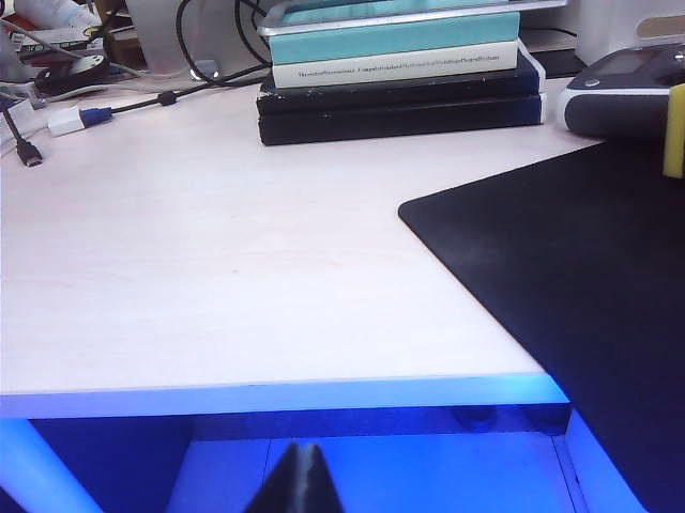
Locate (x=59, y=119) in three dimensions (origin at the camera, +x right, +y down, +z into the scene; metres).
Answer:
(-0.378, -0.180, 0.632)

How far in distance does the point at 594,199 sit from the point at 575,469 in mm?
771

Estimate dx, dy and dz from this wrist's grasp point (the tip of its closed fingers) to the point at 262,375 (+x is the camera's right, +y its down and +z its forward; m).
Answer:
(-0.041, 0.029, 0.179)

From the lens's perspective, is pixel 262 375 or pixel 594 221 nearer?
pixel 262 375

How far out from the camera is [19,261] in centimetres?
39.8

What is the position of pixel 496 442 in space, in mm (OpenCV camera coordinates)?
(300, 386, 1014)

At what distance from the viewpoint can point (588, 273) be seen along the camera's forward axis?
0.308 metres

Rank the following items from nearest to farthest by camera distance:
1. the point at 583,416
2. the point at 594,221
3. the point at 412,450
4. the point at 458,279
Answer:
the point at 583,416 → the point at 458,279 → the point at 594,221 → the point at 412,450

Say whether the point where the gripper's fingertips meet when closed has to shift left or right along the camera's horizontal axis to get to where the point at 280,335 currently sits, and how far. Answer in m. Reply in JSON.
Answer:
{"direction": "left", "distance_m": 0.034}

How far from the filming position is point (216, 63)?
731 millimetres

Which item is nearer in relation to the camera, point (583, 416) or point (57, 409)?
point (583, 416)

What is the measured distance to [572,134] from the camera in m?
0.472

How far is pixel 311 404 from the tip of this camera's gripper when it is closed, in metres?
0.186

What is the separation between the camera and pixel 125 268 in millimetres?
373

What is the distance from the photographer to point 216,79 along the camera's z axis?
71.7cm

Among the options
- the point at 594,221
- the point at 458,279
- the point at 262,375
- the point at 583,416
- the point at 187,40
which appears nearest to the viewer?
the point at 583,416

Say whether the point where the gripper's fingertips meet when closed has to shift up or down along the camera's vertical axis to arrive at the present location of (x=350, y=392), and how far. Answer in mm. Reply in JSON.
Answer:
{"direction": "down", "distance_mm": 37}

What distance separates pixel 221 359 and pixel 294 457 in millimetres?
199

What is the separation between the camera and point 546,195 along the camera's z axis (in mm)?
387

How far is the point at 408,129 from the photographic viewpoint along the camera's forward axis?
510 mm

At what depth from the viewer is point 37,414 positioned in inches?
11.46

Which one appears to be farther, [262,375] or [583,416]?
[262,375]

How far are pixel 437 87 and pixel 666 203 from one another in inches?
9.44

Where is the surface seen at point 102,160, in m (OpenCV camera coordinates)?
(-0.279, -0.109, 0.546)

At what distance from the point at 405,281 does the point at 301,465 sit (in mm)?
229

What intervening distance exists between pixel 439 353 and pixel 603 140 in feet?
1.000

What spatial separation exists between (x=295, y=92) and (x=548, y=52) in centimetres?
39.3
